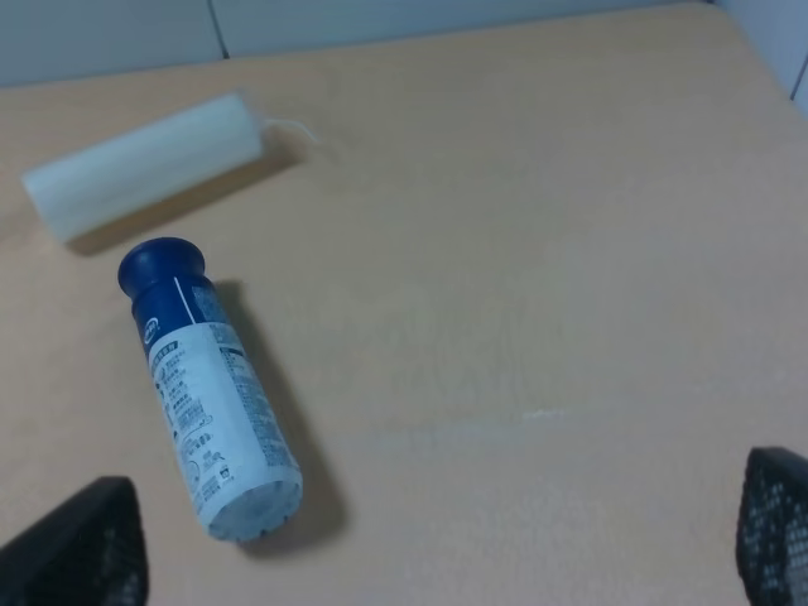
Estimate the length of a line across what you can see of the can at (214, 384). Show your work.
Actual size ≈ 4.6 cm
Edge pixels: (162, 403), (252, 371)
Size in the image = √((252 - 162)² + (403 - 371)²) = 96 px
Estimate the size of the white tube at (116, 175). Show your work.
Actual size ≈ 14.8 cm
Edge pixels: (38, 210), (255, 115)
Size in the image = √((255 - 38)² + (210 - 115)²) = 237 px
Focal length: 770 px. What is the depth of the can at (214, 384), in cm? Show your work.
Depth = focal length · actual size / size in the image = 770 · 4.6 / 96 = 36.9 cm
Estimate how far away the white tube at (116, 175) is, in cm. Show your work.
Depth = focal length · actual size / size in the image = 770 · 14.8 / 237 = 48.1 cm
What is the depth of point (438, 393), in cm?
41.9
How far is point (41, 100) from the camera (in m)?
0.62
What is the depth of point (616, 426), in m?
0.40
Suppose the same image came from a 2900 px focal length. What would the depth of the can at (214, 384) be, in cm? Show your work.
Depth = focal length · actual size / size in the image = 2900 · 4.6 / 96 = 139.0 cm
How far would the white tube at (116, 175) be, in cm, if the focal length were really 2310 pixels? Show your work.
Depth = focal length · actual size / size in the image = 2310 · 14.8 / 237 = 144.3 cm
